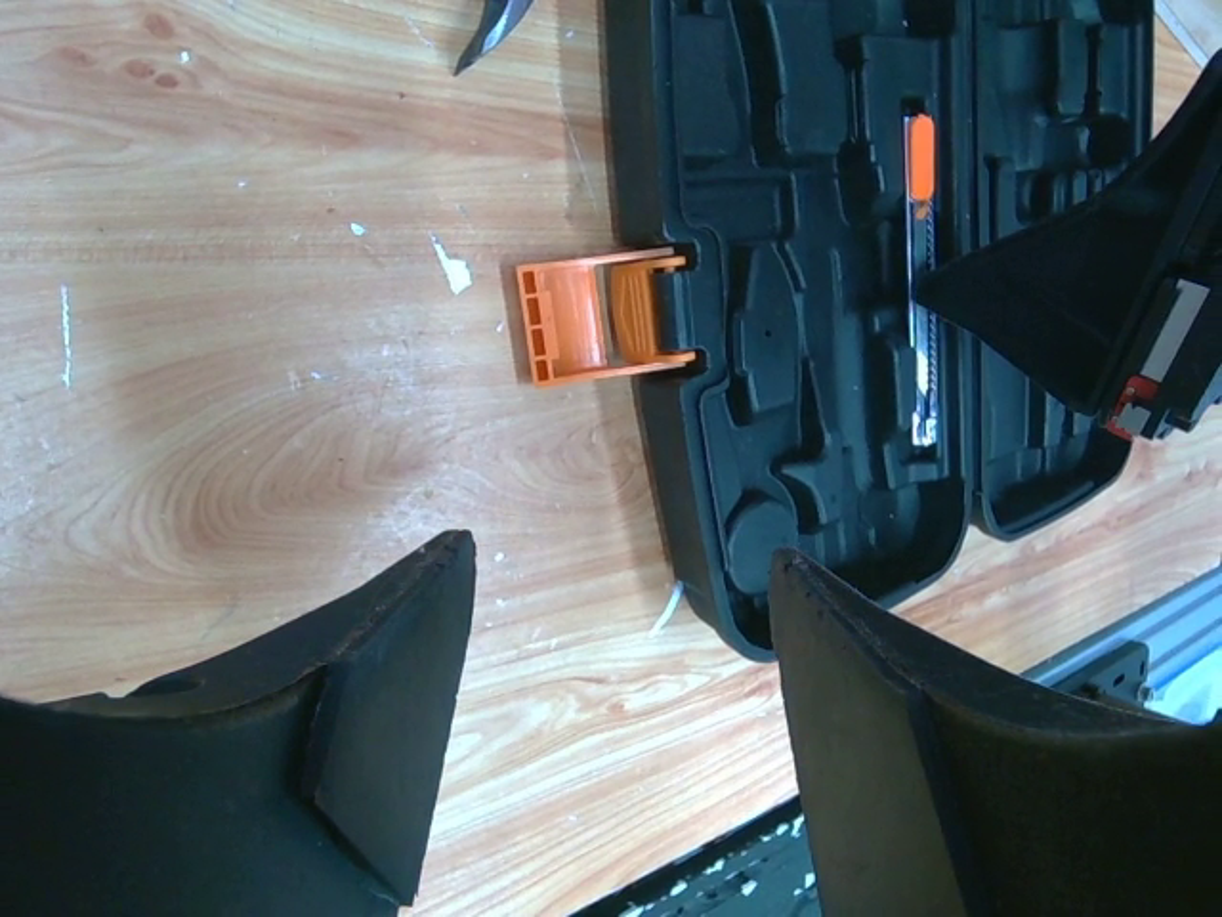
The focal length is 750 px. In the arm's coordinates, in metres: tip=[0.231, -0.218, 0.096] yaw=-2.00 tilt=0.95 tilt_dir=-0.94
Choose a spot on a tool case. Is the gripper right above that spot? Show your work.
Tool case: at (760, 109)
Where the gripper would land: (457, 502)
Offset right in the image ≈ 0.092 m
Offset up in the image ≈ 0.126 m
Image right, in the arm's axes = (cos(yaw), sin(yaw)) = (cos(-2.00), sin(-2.00)) = (-0.416, -0.909)
Image up, in the arm's axes = (-sin(yaw), cos(yaw)) = (0.909, -0.416)
Move = offset right × image right + offset up × image up = 0.092 × (-0.416, -0.909) + 0.126 × (0.909, -0.416) = (0.076, -0.136) m
Goal = tip + move = (0.231, -0.218) + (0.076, -0.136) = (0.307, -0.354) m
Distance to move = √(0.076² + (-0.136)²) = 0.156 m
Lined up (within 0.02 m)? 0.156 ≥ 0.02, so no
